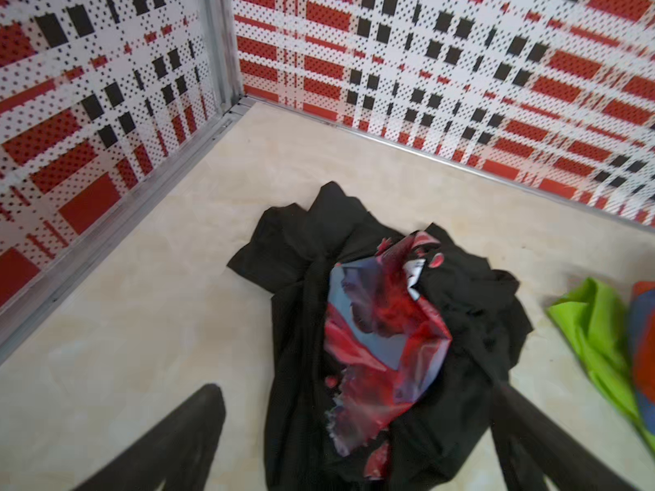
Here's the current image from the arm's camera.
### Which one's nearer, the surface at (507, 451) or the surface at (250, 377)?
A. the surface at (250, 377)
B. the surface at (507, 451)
B

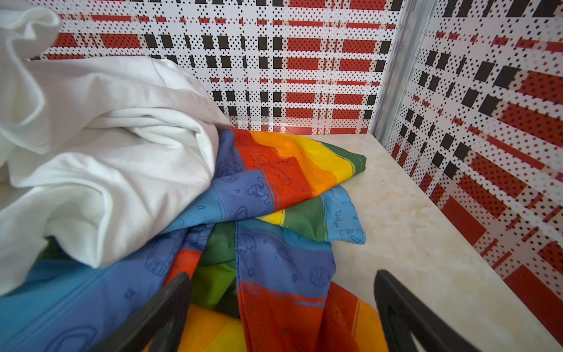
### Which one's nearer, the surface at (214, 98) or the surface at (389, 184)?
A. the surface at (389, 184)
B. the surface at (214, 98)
A

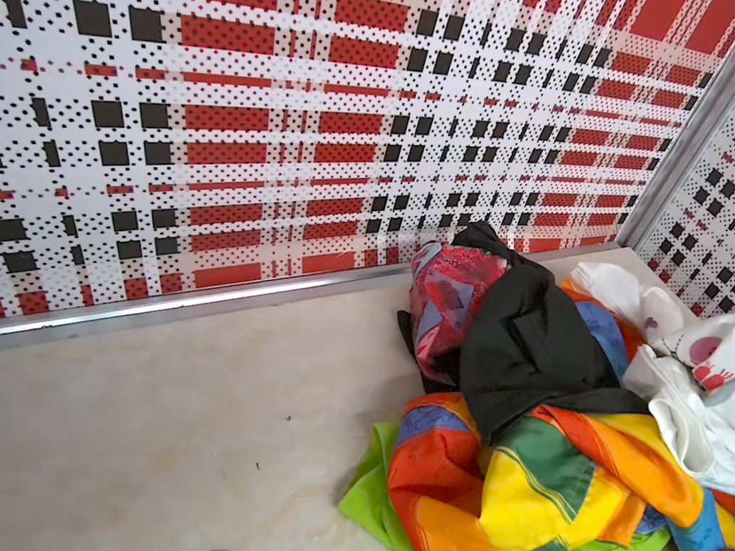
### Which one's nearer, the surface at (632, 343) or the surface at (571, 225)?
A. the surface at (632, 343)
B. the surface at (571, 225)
A

